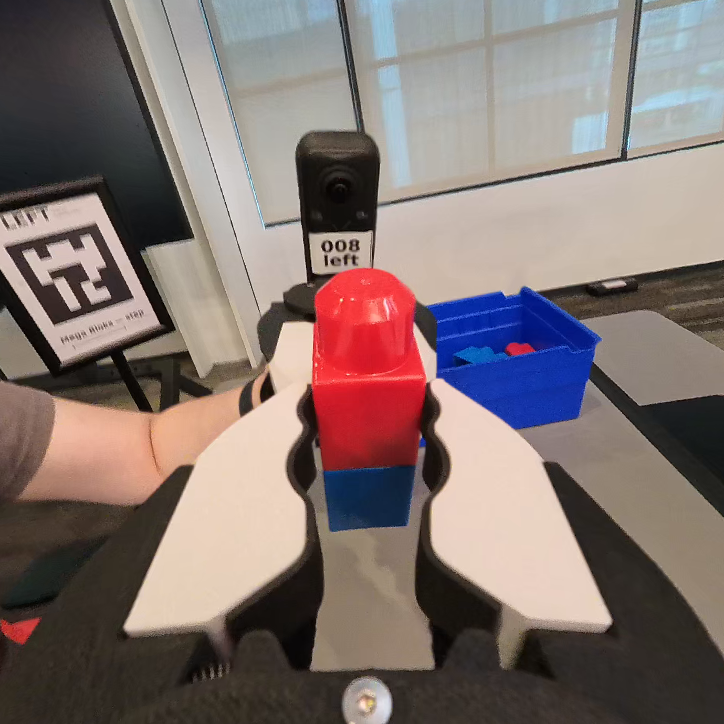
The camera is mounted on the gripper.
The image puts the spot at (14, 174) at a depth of 1.32 metres.
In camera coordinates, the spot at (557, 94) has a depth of 2.59 metres.
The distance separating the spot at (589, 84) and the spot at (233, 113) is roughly 2.03 metres.
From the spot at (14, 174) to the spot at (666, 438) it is 1.70 metres.
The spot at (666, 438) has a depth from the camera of 0.42 metres.
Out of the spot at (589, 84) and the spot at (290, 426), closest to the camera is the spot at (290, 426).
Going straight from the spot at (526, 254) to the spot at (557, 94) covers 0.86 metres.
